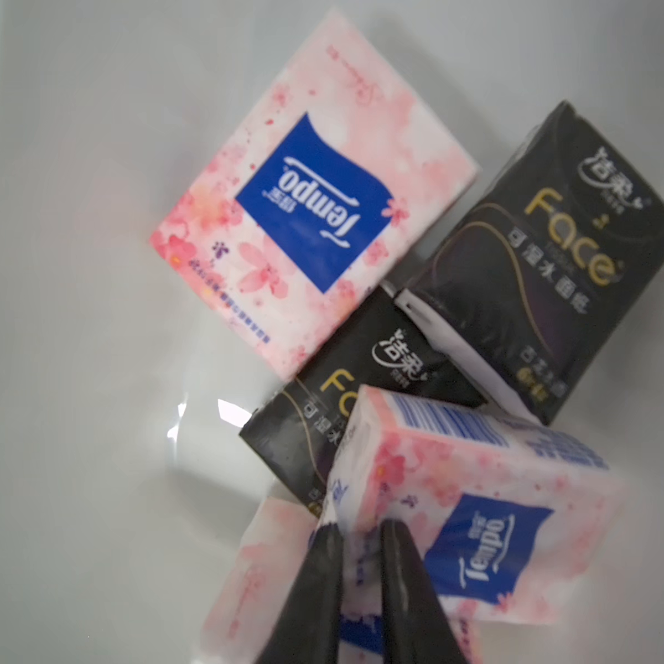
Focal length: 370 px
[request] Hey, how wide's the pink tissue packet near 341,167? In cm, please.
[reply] 5.0 cm
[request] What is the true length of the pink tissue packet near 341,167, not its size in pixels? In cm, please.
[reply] That's around 7.2 cm.
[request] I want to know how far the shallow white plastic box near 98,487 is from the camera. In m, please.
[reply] The shallow white plastic box near 98,487 sits about 0.119 m away.
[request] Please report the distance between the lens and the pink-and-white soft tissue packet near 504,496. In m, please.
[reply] Roughly 0.086 m from the viewpoint.
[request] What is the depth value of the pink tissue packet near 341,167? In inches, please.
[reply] Roughly 3.7 in.
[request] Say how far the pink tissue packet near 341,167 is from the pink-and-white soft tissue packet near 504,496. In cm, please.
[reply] About 8.3 cm.
